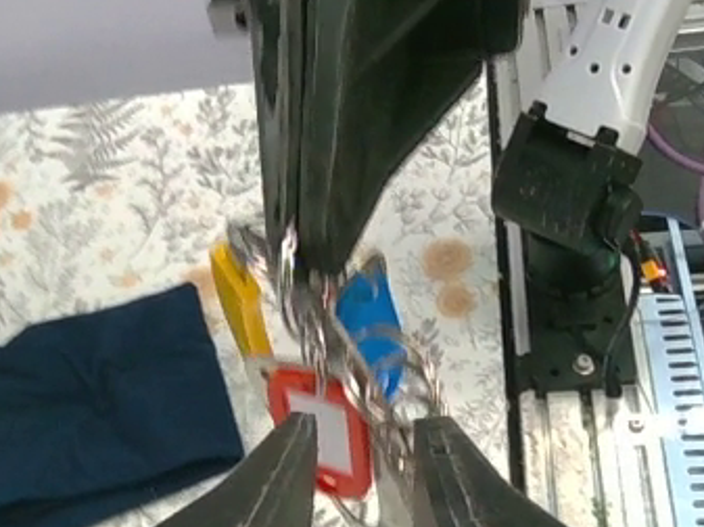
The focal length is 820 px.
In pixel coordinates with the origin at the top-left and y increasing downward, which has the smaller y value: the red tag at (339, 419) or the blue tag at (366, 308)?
the blue tag
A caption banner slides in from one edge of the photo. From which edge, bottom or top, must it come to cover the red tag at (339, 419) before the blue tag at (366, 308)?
bottom
